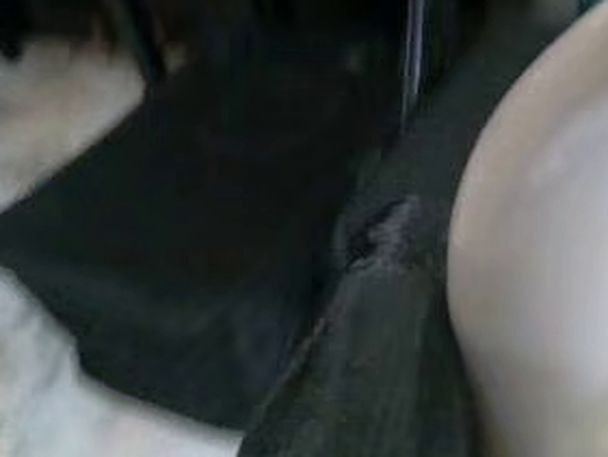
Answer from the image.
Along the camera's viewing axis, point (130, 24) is 44 inches out.
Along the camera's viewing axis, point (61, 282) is 35 inches out.
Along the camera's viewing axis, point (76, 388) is 43 inches out.
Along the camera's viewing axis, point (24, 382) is 44 inches out.
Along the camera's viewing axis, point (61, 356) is 44 inches out.
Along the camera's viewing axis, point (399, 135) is 28 inches out.
